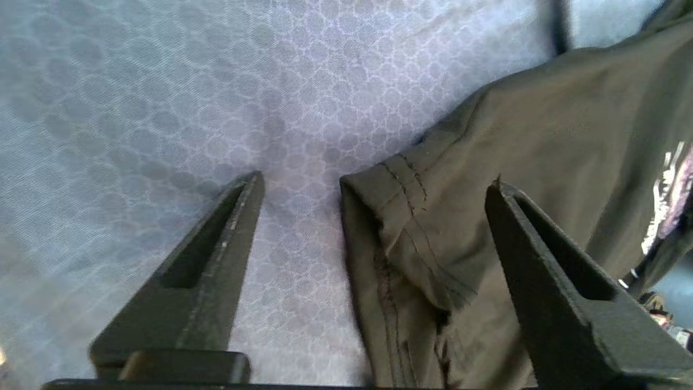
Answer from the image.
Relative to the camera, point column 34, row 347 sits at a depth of 11 centimetres.
